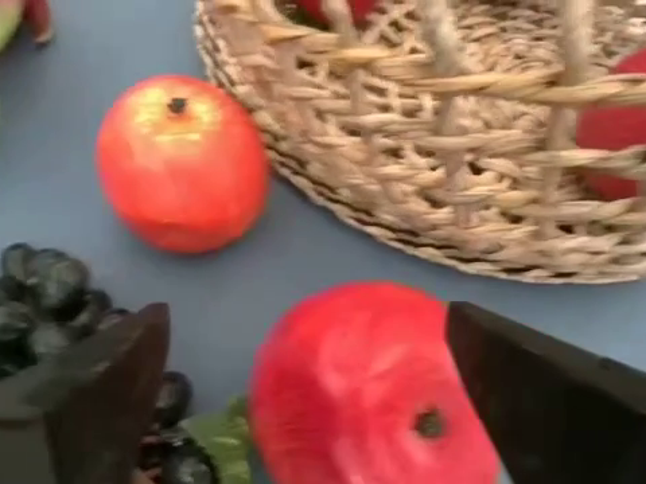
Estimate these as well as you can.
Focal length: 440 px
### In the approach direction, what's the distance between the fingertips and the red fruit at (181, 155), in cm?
7.1 cm

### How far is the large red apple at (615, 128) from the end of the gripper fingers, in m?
0.176 m

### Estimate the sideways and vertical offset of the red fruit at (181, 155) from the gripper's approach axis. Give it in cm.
Left: 4.3 cm; up: 2.9 cm

